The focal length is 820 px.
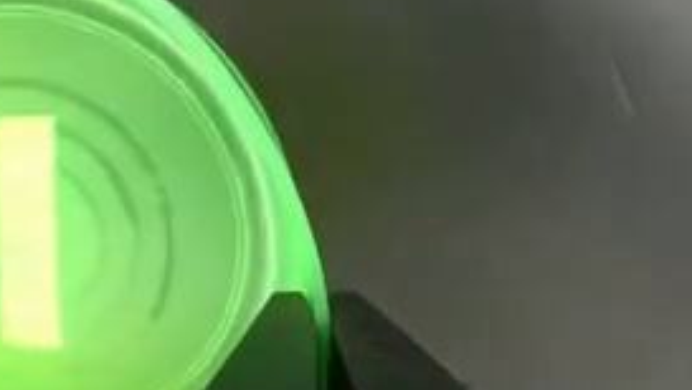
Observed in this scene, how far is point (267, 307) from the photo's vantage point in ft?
0.33

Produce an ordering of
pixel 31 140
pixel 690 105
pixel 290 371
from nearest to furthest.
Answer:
pixel 290 371 < pixel 31 140 < pixel 690 105

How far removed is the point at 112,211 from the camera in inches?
5.67

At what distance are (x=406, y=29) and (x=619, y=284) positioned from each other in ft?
0.25

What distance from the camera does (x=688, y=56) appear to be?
18.6 centimetres

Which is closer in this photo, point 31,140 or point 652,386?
point 31,140

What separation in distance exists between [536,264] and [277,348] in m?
0.13

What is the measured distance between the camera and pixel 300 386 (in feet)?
0.26

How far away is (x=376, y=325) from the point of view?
0.312ft

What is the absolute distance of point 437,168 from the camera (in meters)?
0.20

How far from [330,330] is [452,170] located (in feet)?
0.37

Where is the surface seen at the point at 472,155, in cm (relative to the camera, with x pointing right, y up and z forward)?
(2.8, 0.9, 19.9)

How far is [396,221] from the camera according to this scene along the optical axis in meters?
0.21

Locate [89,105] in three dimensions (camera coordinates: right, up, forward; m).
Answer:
(-0.045, 0.016, 0.140)

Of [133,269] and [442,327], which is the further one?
[442,327]

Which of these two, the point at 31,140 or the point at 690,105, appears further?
the point at 690,105

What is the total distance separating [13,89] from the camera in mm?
140

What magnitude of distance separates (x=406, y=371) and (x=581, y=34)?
0.417ft

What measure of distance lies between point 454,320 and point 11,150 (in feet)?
0.38

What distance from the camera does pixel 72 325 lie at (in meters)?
0.15

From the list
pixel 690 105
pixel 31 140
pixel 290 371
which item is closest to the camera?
pixel 290 371

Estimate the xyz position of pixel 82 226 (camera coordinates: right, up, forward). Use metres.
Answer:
(-0.048, -0.006, 0.145)

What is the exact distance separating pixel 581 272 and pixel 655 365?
27 millimetres
